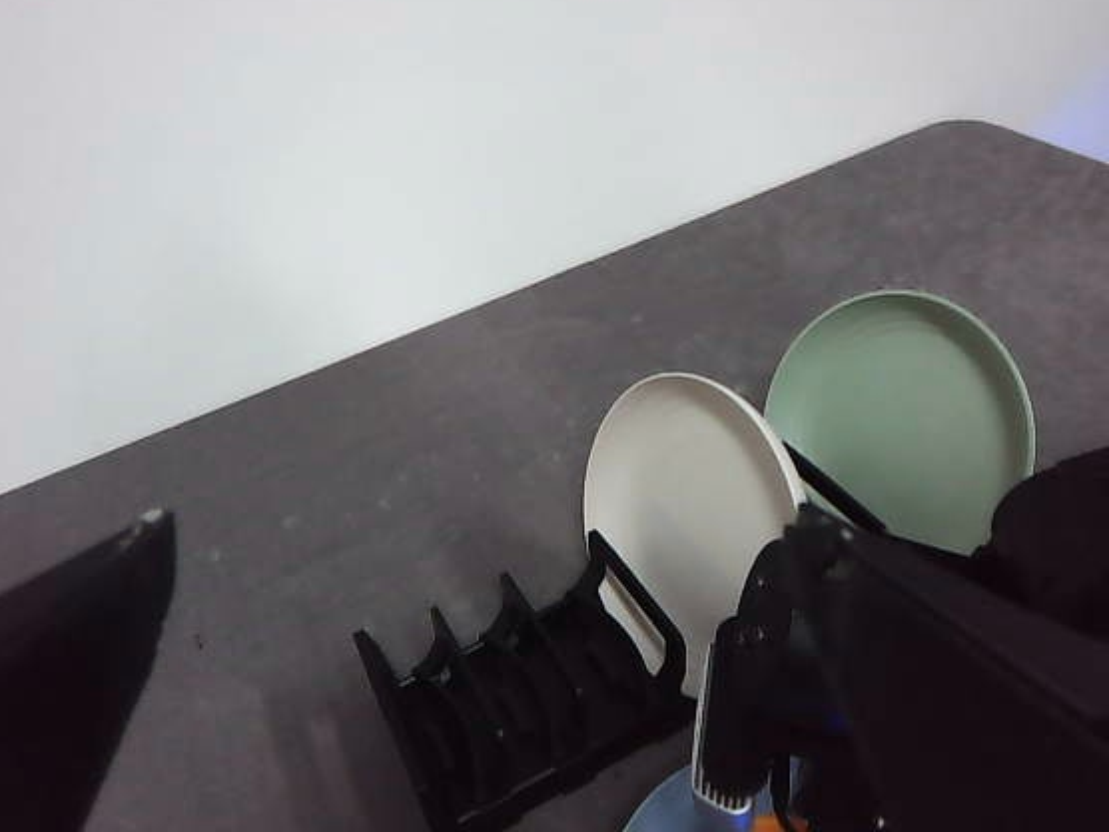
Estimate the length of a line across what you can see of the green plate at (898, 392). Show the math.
True span ~ 14.1 cm
Opposite edges: (848, 488), (986, 327)
Apparent span = sqrt((986 - 848)**2 + (488 - 327)**2) = 212 px
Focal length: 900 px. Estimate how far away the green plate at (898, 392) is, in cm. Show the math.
Depth = focal length * true span / apparent span = 900 * 14.1 / 212 = 59.9 cm
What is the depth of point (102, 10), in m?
0.682
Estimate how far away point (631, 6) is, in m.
0.874
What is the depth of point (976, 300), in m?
0.856
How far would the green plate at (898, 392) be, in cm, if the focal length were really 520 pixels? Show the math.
Depth = focal length * true span / apparent span = 520 * 14.1 / 212 = 34.6 cm
